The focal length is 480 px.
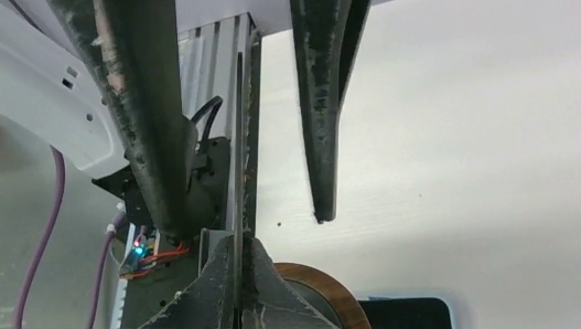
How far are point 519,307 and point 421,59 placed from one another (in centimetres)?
27.0

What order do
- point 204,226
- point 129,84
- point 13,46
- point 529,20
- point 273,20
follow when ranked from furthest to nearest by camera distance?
point 273,20, point 529,20, point 204,226, point 13,46, point 129,84

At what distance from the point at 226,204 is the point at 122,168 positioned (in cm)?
14.8

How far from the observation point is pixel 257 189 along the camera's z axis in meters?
0.490

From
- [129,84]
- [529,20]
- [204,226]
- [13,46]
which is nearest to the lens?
[129,84]

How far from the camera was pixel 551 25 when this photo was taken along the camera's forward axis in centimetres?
49.2

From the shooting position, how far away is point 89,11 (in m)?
0.097

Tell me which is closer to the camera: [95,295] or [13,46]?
[13,46]

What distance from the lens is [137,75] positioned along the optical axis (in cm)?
10.4

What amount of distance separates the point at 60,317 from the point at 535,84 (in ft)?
1.701

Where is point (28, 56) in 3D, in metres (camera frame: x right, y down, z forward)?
(-0.171, -0.070, 0.300)

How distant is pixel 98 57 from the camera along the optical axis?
0.101m

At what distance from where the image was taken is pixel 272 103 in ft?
1.806

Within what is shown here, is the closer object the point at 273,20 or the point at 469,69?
the point at 469,69

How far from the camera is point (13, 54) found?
0.291 metres

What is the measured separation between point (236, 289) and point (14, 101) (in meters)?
0.276

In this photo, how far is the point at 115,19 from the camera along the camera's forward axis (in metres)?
0.099

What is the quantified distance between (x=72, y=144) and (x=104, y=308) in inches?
8.13

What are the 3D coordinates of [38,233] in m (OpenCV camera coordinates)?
(-0.307, 0.083, 0.548)

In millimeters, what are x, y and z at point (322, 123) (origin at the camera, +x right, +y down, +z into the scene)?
(7, -9, 108)

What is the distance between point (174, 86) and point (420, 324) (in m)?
0.299

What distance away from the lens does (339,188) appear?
1.513ft

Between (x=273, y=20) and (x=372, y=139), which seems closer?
(x=372, y=139)
